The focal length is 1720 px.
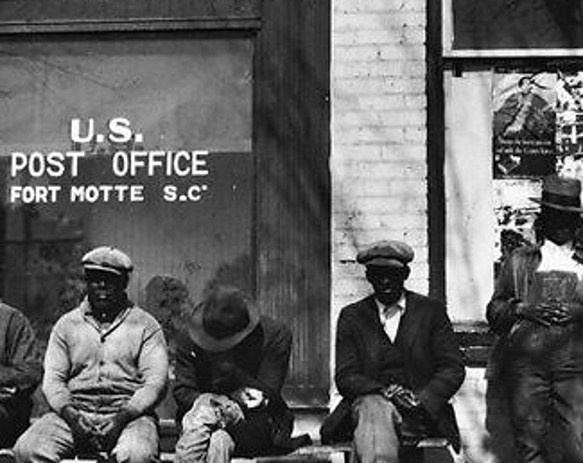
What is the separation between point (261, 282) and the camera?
404 inches

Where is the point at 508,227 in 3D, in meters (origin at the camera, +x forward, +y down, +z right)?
(10.18, -0.03, 1.28)

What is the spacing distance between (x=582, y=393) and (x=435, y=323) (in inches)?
34.0

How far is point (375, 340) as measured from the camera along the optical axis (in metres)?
9.37

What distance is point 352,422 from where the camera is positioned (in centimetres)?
912

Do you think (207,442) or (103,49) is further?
(103,49)

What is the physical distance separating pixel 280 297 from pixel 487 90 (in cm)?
174

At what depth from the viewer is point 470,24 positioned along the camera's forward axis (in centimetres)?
1030

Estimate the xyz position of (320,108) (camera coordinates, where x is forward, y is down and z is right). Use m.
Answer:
(10.26, -0.73, 0.17)

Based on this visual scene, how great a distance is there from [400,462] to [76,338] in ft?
6.40

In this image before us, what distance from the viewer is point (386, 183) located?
33.2 ft

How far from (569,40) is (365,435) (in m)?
2.86

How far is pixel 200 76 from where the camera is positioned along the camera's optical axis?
1053 cm

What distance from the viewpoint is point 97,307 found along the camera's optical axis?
31.3 feet

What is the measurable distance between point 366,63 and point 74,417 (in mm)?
2731

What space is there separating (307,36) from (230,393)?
2305 millimetres

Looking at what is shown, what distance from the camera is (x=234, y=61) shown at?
1050 cm

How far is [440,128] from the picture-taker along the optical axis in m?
10.3

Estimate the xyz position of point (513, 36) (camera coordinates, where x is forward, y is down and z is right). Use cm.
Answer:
(1025, -116, 133)
